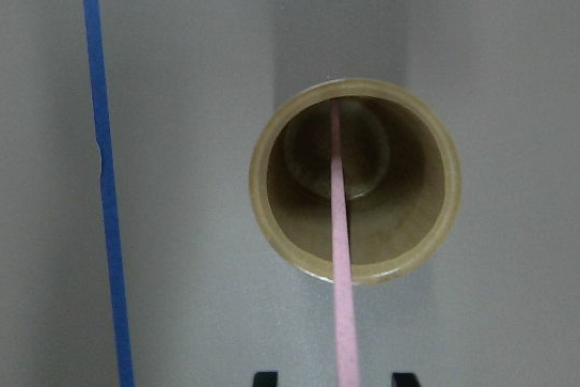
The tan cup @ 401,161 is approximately 8 cm in width.
